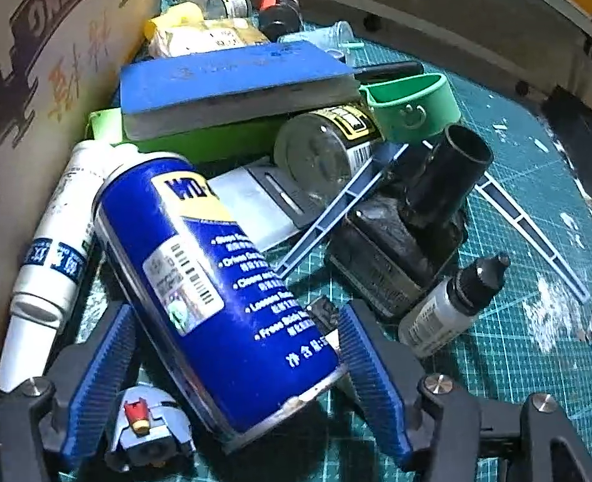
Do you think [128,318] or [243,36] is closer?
[128,318]

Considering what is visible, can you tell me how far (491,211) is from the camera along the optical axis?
9.34 inches

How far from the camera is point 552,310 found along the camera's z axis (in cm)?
20.2

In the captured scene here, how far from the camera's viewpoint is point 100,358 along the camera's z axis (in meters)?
0.082

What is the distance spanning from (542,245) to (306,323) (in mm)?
218

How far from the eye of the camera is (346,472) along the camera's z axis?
0.399 feet

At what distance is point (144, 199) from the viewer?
0.110 m

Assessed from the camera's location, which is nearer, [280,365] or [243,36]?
[280,365]

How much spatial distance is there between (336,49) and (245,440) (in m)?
0.218

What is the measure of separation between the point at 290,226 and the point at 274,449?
91 millimetres

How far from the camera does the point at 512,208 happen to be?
0.249 metres

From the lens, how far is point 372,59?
0.325m

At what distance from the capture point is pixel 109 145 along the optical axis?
146mm

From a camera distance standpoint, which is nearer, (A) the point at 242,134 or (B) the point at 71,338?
(B) the point at 71,338

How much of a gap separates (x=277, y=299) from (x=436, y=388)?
0.049 meters

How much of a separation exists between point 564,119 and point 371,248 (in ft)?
1.327

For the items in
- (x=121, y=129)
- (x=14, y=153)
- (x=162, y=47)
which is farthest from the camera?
(x=162, y=47)

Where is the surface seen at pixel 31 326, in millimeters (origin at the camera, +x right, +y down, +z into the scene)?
(-83, 29, 100)

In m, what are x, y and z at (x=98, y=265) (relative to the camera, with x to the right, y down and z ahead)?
(-0.078, 0.011, 0.139)

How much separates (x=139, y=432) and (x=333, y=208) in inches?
4.28

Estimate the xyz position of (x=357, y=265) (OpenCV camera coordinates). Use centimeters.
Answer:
(2.5, 1.0, 15.8)

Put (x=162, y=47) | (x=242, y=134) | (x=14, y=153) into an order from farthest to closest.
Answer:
1. (x=162, y=47)
2. (x=242, y=134)
3. (x=14, y=153)

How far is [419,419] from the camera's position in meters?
0.074
